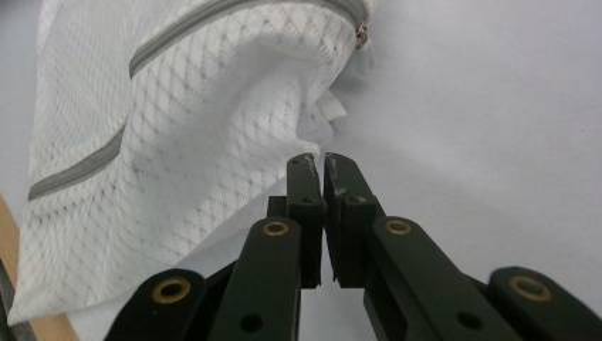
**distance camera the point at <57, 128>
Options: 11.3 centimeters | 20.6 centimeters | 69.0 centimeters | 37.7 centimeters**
20.6 centimeters

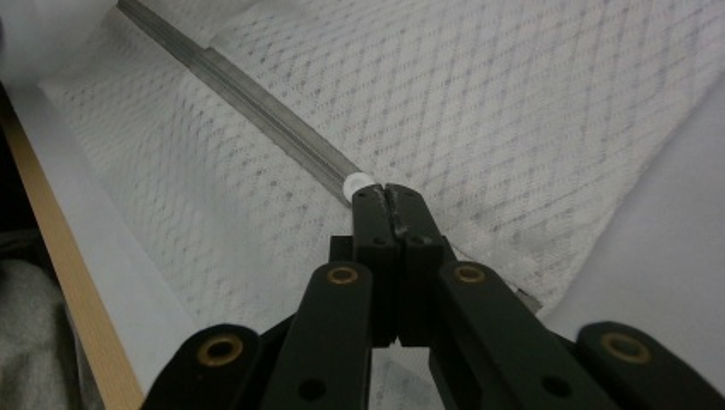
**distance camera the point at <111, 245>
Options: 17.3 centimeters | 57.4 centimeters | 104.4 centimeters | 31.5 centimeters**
17.3 centimeters

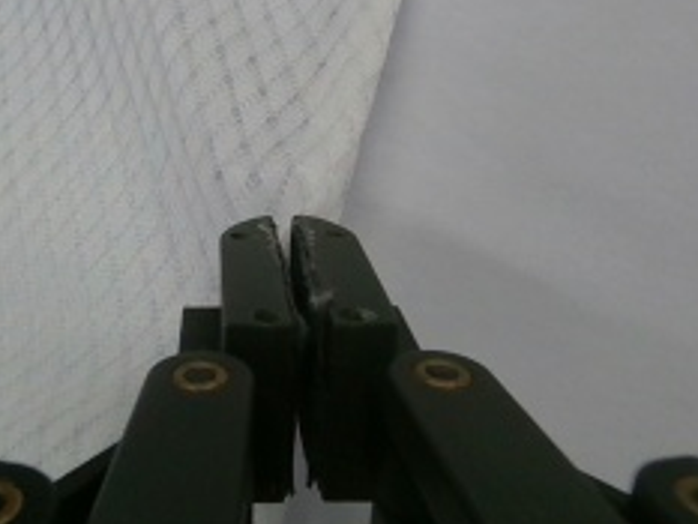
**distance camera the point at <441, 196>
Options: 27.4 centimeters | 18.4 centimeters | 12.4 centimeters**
12.4 centimeters

